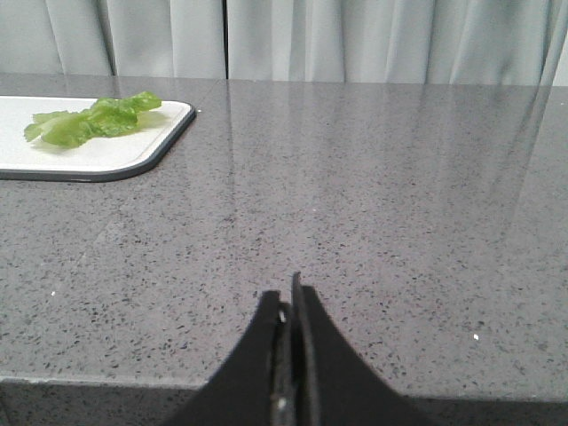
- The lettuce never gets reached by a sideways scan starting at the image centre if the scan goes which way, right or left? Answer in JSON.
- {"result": "right"}
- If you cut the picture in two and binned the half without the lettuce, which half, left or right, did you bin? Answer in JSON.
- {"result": "right"}
